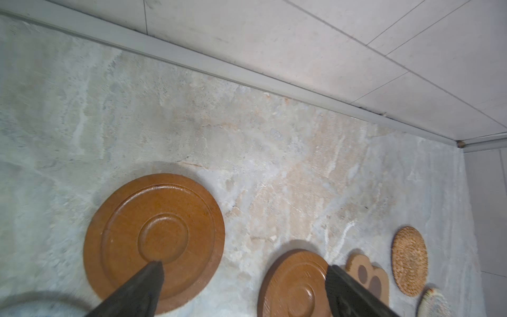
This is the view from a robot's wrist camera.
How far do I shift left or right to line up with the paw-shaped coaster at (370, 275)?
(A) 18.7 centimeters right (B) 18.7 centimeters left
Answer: A
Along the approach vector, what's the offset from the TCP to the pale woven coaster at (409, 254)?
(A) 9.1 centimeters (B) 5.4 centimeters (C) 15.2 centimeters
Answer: C
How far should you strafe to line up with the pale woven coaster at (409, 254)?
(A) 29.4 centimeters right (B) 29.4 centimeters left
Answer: A
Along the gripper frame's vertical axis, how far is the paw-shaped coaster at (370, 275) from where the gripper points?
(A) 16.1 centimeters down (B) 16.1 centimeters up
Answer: A
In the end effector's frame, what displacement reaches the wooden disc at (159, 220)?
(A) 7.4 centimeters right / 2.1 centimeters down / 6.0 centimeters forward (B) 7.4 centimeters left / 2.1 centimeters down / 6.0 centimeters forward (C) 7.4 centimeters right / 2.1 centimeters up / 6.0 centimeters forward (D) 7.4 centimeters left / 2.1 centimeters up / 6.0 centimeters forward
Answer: B
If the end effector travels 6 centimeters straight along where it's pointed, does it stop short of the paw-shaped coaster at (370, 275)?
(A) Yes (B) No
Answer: A
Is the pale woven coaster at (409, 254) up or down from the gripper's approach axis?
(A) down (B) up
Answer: A
